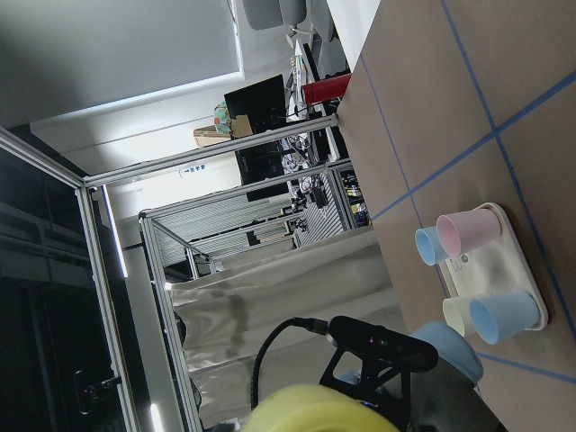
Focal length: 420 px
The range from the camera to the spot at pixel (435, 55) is 760 millimeters.
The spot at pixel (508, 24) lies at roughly 562 millimeters from the camera.
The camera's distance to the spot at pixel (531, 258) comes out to 653 millimeters.
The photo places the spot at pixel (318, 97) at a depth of 1364 millimeters.
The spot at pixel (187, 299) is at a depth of 1914 millimeters.
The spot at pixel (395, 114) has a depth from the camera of 1004 millimeters.
